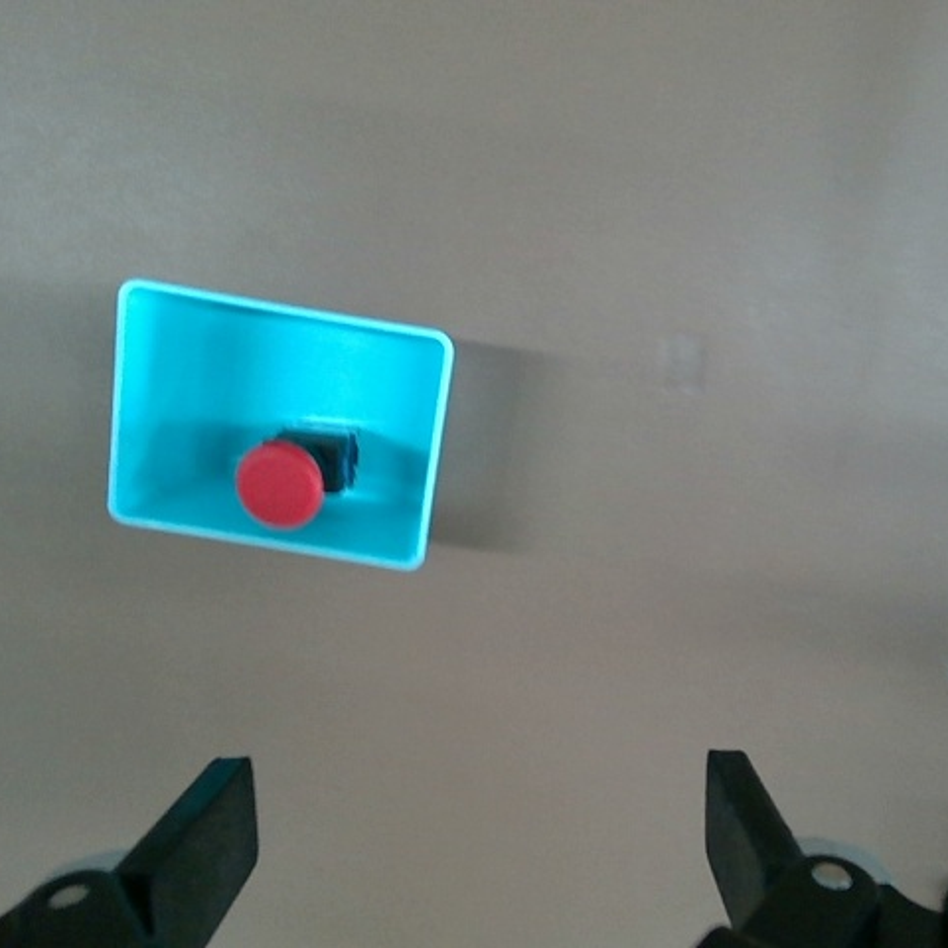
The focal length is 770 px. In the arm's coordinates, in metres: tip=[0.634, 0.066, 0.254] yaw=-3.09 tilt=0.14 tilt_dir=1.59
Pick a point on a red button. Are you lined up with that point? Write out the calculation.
Red button: pixel (281, 486)
Going straight down, the gripper lands at: (516, 487)
Gap right in the image ≈ -0.101 m
Gap up in the image ≈ 0.021 m
Image right, in the arm's axes = (cos(yaw), sin(yaw)) = (cos(-3.09), sin(-3.09)) = (-0.999, -0.052)
Image up, in the arm's axes = (-sin(yaw), cos(yaw)) = (0.052, -0.999)
Move = gap right × image right + gap up × image up = -0.101 × (-0.999, -0.052) + 0.021 × (0.052, -0.999) = (0.102, -0.016) m
Target = tip + move = (0.634, 0.066) + (0.102, -0.016) = (0.736, 0.050) m
Length of the move = √(0.102² + (-0.016)²) = 0.103 m
Lined up (within 0.02 m)? 0.103 ≥ 0.02, so no
